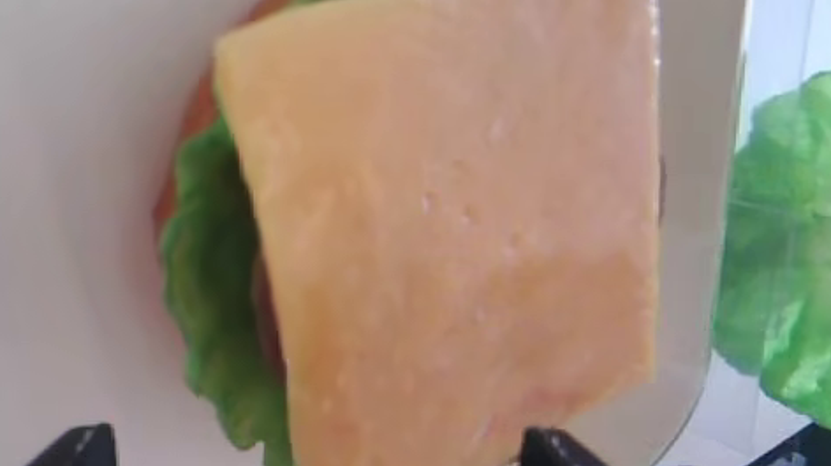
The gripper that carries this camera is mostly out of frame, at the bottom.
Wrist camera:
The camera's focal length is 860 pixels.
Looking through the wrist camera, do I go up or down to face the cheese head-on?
Direction: up.
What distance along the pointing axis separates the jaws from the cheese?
About 2.9 cm, forward only.
